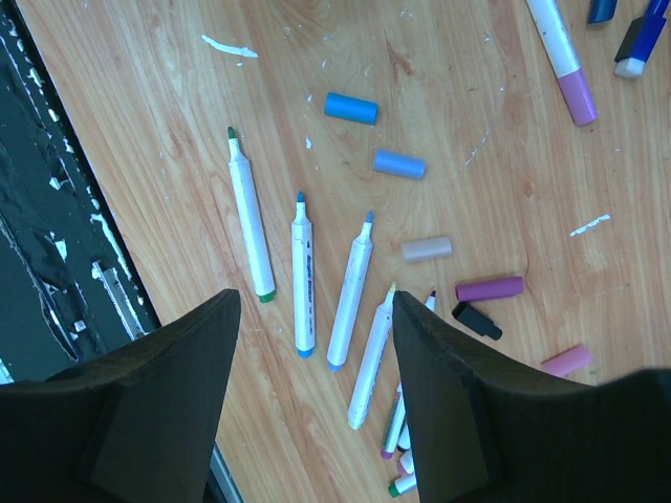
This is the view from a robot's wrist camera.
Is the camera closer to the point at (169, 276) than to the point at (478, 458)?
Answer:
No.
Guess how far the point at (273, 239) is from the lens.
Answer:
26.8 cm.
depth of the point at (43, 366)
Answer:
I'd estimate 29.0 cm.
In this image, is the point at (646, 315) over 58 cm away from the camera?
Answer:
No.
